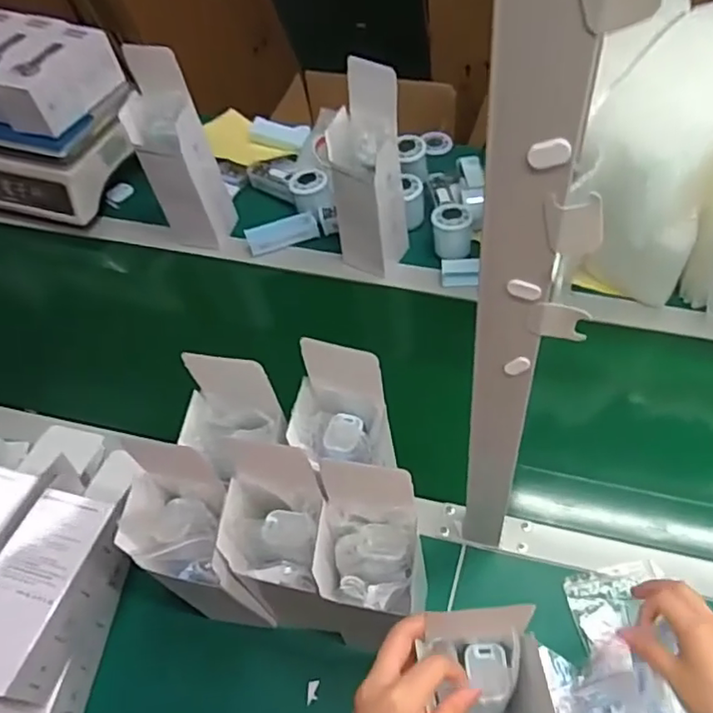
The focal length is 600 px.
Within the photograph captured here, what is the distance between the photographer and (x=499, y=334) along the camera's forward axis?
35.0 centimetres

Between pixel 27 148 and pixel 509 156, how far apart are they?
88.8cm

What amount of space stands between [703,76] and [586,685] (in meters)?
0.632

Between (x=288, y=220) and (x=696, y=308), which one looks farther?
(x=288, y=220)

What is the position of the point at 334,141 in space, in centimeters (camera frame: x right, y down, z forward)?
(-2.0, -25.3, 76.7)

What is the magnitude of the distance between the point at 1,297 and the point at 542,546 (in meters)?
1.138

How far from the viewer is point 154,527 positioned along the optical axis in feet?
1.608

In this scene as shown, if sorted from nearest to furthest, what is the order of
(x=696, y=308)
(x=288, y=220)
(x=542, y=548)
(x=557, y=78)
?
(x=557, y=78)
(x=542, y=548)
(x=696, y=308)
(x=288, y=220)

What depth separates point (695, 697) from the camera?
370mm

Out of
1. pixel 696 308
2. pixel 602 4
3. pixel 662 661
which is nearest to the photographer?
pixel 602 4

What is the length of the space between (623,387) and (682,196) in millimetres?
365

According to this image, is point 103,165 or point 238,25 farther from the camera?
point 238,25

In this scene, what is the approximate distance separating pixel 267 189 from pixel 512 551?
2.152 feet

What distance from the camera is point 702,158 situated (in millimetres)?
614

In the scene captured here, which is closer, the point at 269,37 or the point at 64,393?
the point at 64,393

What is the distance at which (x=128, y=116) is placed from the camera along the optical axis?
2.754 ft

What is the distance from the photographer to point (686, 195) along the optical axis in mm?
651

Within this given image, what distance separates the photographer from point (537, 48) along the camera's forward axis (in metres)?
0.227

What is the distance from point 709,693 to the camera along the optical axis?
0.366 metres

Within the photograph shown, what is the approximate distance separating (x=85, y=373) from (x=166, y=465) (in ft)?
3.279

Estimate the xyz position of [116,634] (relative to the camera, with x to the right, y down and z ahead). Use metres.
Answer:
(-0.237, 0.279, 0.600)

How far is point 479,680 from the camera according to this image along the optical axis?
0.386m

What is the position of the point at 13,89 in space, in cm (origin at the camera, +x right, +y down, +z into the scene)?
(-44.3, -34.3, 90.5)
